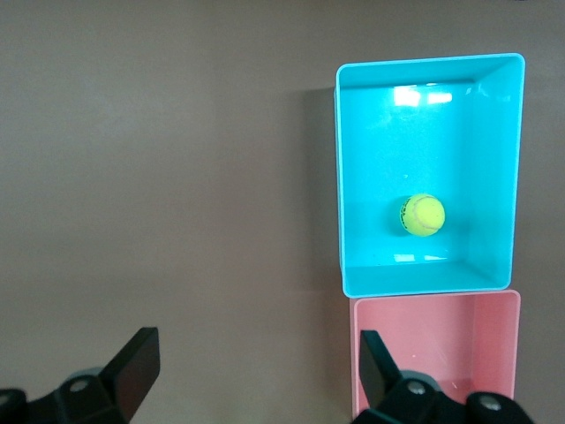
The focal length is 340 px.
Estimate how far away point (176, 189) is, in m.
0.564
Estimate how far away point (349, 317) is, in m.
0.599
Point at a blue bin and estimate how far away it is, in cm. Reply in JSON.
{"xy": [426, 125], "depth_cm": 54.4}
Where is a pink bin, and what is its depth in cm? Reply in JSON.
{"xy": [457, 337], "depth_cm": 60.5}
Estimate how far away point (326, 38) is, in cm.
52.1
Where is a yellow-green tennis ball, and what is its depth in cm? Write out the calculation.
Location: (422, 214)
Edge pixels: (400, 215), (444, 215)
Size in the image = 444 - 400 = 44 px
Real size: about 6.4 cm
Depth = focal length * real size / size in the image = 340 * 6.4 / 44 = 49.5 cm
